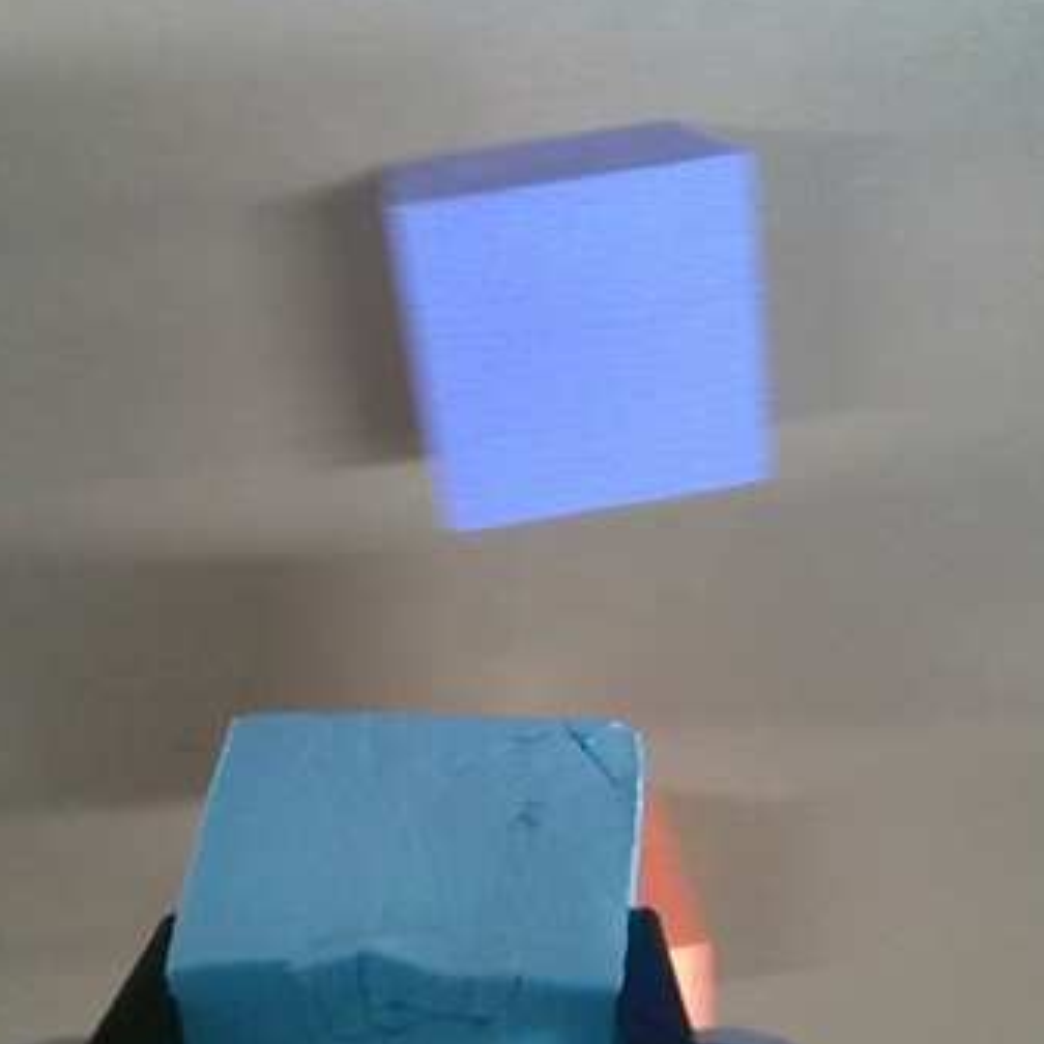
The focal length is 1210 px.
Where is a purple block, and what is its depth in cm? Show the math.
Location: (582, 327)
Opposite edges: (409, 352), (762, 297)
Apparent size = √((762 - 409)² + (352 - 297)²) = 357 px
Physical size ≈ 6.3 cm
Distance = focal length · physical size / apparent size = 1210 · 6.3 / 357 = 21.4 cm
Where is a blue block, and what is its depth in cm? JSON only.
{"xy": [405, 918], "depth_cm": 13.4}
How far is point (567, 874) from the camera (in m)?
0.138
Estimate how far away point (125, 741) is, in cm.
30.8
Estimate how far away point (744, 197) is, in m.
0.204
